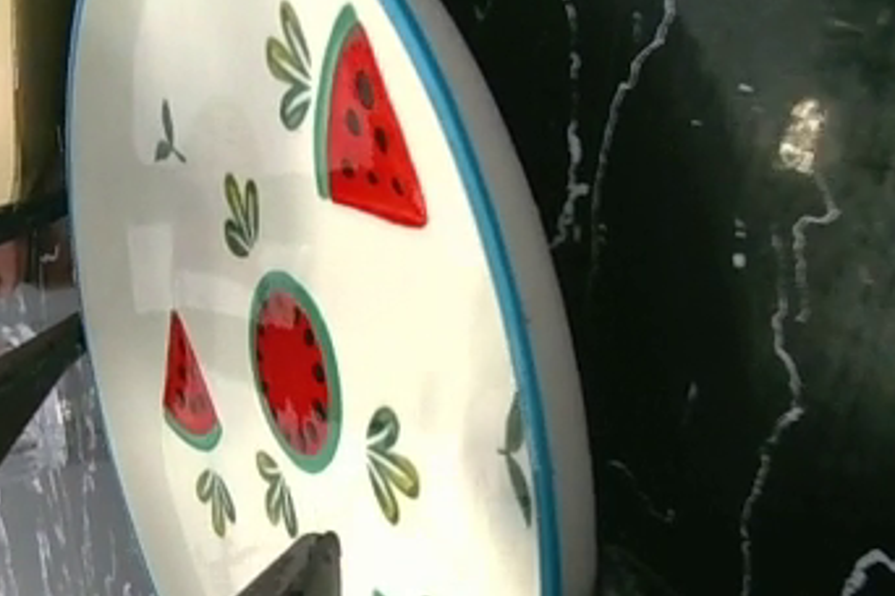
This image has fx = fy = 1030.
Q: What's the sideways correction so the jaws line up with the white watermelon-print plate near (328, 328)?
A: Left: 0.025 m
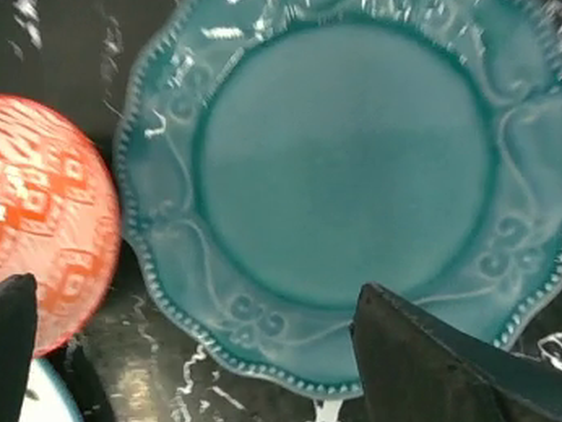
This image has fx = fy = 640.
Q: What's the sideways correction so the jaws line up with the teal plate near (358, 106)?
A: Right: 0.077 m
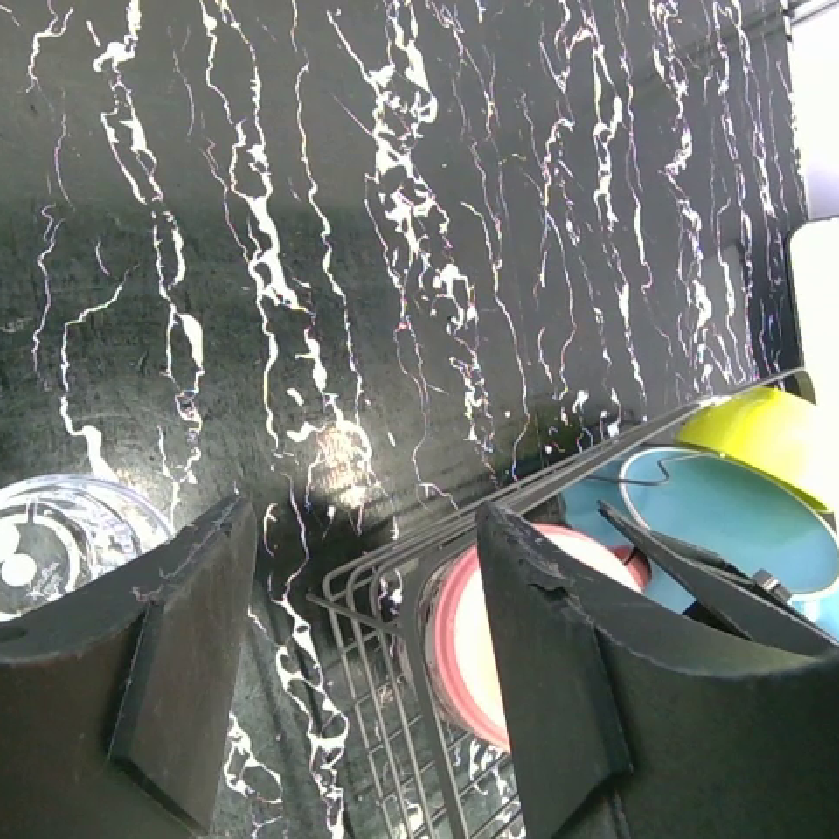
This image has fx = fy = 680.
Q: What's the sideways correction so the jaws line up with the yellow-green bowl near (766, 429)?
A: Right: 0.260 m
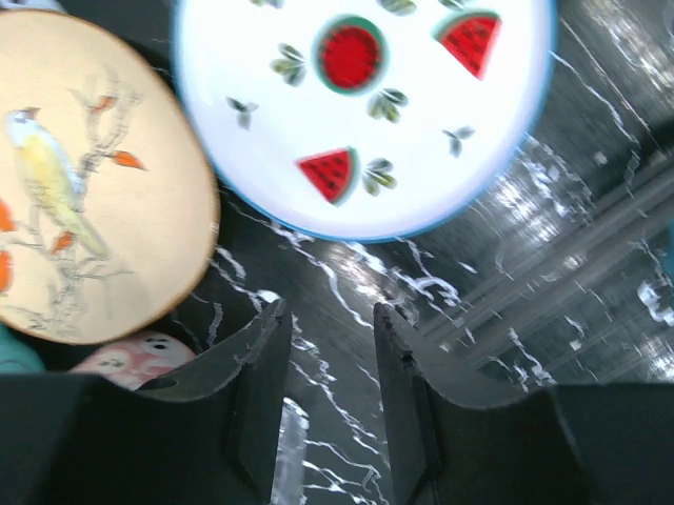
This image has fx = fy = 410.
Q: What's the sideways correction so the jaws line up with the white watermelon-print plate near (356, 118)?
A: Right: 0.012 m
